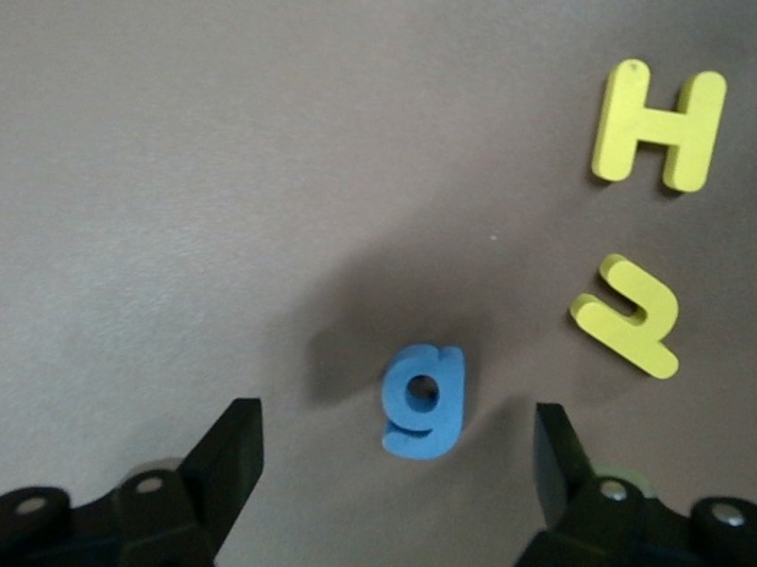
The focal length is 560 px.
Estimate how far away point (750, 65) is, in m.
0.150
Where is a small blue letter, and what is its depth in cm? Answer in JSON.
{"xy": [423, 428], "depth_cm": 16.3}
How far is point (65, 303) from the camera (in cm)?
16.5
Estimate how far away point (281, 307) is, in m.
0.164
